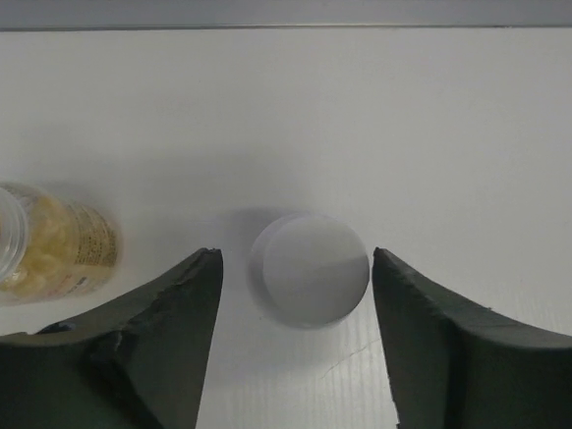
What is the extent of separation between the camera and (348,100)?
9.40 inches

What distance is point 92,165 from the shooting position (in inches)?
8.80

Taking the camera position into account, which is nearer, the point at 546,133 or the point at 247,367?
the point at 247,367

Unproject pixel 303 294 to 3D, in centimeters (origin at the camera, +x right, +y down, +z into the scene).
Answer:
(0.6, 2.7, 13.0)

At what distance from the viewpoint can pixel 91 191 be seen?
22.1 cm

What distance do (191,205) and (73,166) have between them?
7.2 centimetres

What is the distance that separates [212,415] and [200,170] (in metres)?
0.135

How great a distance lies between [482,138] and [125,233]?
223 mm

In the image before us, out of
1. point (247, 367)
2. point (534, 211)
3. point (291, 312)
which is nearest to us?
point (291, 312)

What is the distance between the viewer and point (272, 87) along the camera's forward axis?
237 millimetres

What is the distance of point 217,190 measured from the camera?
0.225 meters

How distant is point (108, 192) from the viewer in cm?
22.2

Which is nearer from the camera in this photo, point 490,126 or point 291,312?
point 291,312

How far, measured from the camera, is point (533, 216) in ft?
0.764

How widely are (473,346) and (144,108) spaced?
221 mm

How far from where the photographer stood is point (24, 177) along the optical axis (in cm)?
22.0

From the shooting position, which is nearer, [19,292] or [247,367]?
[19,292]

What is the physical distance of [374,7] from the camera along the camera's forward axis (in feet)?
0.836

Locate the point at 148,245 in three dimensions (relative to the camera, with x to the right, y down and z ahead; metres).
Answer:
(-0.077, 0.018, 0.218)

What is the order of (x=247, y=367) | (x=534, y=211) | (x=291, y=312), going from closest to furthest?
(x=291, y=312) < (x=247, y=367) < (x=534, y=211)

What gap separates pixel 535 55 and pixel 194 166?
0.776ft

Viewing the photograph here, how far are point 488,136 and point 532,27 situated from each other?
0.090 m

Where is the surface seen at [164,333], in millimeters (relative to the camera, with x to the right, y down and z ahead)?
(-28, 28, 90)
